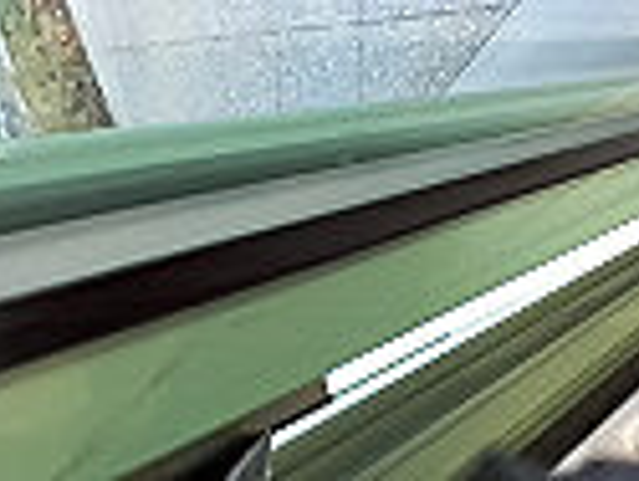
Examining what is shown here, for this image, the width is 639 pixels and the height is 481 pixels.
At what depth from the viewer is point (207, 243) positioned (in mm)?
165

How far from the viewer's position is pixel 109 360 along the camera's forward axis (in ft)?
0.483

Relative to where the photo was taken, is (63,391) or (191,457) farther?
(191,457)

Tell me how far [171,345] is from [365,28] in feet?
3.635

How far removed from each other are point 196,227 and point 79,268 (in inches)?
1.56

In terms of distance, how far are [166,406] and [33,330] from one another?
0.050 metres

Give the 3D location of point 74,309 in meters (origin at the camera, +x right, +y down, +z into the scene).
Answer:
(-0.071, 0.020, 0.140)

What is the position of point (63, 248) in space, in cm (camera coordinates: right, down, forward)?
(-8.3, 0.3, 15.7)

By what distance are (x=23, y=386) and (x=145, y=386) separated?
0.034 meters

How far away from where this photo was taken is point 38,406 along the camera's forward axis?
5.47 inches

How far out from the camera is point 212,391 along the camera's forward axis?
0.172 meters

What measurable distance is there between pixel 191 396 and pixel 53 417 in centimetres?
4.1

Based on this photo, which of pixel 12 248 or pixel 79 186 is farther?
pixel 79 186

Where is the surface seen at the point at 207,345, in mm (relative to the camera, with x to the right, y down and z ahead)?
(-39, 37, 166)

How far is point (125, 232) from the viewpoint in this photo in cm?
16.7

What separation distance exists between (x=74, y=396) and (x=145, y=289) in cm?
3.7

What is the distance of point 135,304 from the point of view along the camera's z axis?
14.8cm

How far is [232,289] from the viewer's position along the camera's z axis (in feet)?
0.539

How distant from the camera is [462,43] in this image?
108.4cm

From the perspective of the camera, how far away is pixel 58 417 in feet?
0.471
